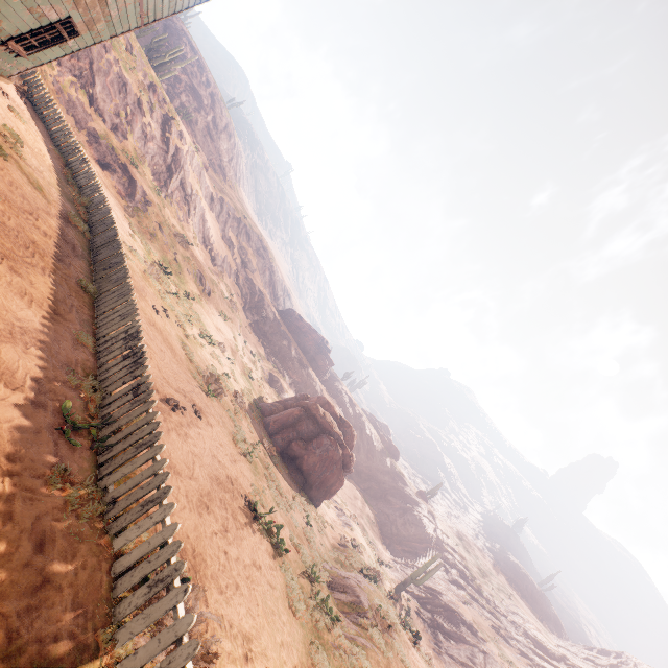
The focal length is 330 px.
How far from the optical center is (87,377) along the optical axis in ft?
19.9

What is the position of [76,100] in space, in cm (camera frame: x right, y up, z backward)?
(-1662, 1507, -2158)

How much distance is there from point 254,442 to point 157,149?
27.8 meters

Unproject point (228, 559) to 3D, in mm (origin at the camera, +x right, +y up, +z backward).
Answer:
(-2094, -4466, -6602)

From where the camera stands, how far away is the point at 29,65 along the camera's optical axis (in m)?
9.10

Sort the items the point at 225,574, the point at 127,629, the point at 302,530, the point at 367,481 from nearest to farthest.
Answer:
the point at 127,629
the point at 225,574
the point at 302,530
the point at 367,481

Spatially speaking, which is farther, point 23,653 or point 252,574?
point 252,574

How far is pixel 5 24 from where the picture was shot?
6.74 metres

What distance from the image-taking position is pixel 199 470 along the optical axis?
7.84 meters

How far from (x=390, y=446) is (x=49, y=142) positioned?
5810 centimetres

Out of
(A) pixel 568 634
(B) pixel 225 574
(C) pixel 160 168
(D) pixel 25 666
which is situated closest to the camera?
(D) pixel 25 666

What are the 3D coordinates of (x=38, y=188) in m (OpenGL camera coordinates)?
(-8.59, 4.23, -9.70)

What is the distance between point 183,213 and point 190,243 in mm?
3824

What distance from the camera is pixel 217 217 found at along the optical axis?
44.8 m

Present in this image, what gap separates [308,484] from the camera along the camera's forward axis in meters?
22.0

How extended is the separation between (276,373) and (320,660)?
3668 cm

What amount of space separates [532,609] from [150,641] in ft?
261

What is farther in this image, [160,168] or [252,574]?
[160,168]

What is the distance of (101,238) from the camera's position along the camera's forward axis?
11.1 m

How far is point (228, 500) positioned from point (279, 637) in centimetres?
296

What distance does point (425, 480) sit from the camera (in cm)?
7188

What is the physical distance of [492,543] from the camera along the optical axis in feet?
221

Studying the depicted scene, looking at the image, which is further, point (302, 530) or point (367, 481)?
point (367, 481)
